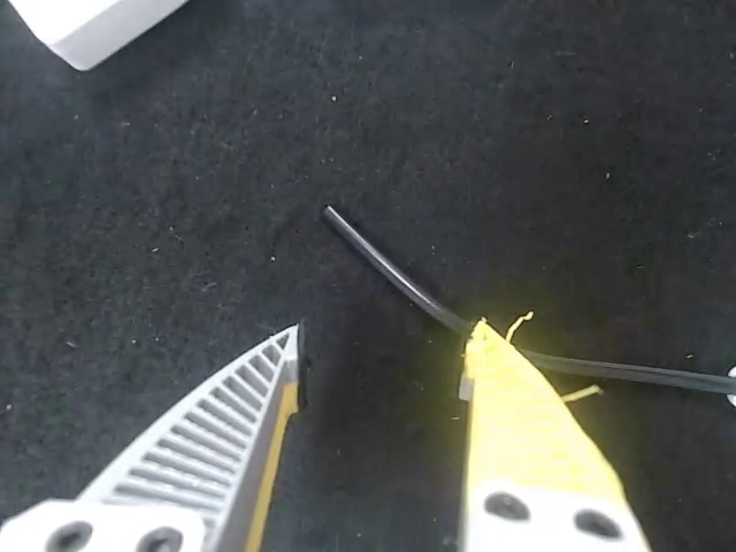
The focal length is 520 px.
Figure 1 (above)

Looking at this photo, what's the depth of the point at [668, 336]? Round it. 16 centimetres.
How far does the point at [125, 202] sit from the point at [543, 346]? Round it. 13 centimetres.
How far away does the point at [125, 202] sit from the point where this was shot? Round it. 15 centimetres.
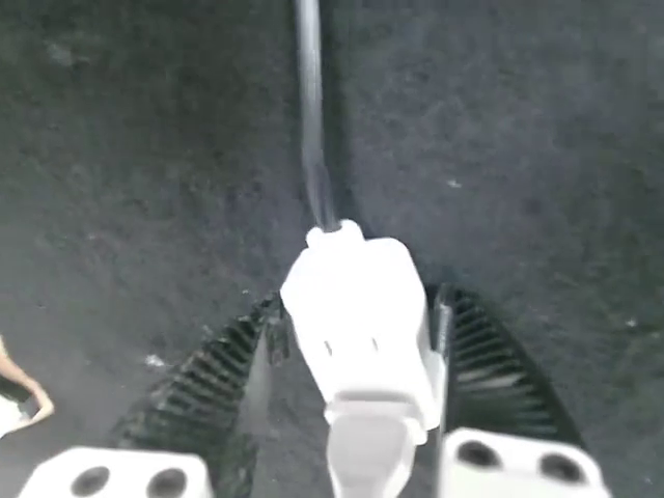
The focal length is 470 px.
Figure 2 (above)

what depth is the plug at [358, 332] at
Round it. 11 centimetres.
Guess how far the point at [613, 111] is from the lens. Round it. 9 centimetres.
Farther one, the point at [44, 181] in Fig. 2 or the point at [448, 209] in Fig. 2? The point at [44, 181] in Fig. 2.
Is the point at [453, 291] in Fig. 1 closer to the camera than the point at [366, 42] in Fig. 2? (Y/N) N.
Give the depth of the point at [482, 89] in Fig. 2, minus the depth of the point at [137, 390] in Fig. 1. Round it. -6 centimetres.
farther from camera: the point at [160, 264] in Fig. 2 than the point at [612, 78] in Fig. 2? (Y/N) Y.
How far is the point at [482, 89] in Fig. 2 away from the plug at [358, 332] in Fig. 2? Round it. 6 centimetres.
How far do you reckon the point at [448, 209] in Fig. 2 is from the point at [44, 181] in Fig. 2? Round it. 11 centimetres.
